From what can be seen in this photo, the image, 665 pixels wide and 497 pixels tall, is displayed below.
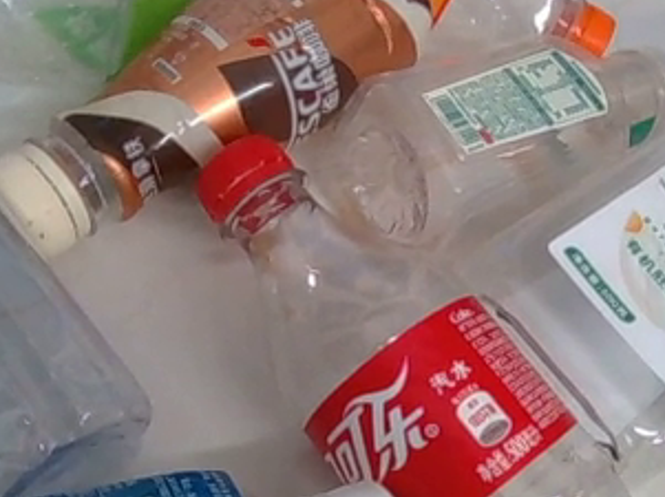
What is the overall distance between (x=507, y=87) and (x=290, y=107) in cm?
7.4

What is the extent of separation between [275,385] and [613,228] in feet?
0.396

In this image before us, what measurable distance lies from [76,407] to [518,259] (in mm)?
134

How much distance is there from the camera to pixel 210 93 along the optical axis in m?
0.268

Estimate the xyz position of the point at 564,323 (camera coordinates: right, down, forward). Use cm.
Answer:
(6.8, 2.2, 25.1)

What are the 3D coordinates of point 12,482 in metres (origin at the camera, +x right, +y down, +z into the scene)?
(-0.069, 0.051, 0.187)

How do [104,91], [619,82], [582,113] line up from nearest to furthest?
[104,91]
[582,113]
[619,82]

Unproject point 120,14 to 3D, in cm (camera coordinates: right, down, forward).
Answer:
(-6.8, -7.5, 28.5)

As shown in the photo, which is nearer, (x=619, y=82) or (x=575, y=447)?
(x=575, y=447)

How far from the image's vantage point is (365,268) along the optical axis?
243 millimetres

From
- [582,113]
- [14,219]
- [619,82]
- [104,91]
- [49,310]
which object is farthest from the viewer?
[619,82]

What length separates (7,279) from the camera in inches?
8.33

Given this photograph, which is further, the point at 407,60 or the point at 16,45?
the point at 407,60

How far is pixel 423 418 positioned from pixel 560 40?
0.570 ft

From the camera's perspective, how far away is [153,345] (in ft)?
0.865

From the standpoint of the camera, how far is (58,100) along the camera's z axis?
0.303 metres

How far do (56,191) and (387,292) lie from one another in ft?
0.320

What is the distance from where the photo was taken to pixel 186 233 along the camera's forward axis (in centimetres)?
29.1

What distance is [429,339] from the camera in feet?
0.726

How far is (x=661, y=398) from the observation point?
0.246 meters

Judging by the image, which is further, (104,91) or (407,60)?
(407,60)

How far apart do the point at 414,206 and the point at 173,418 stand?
9.7cm

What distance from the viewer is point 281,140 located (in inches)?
11.26
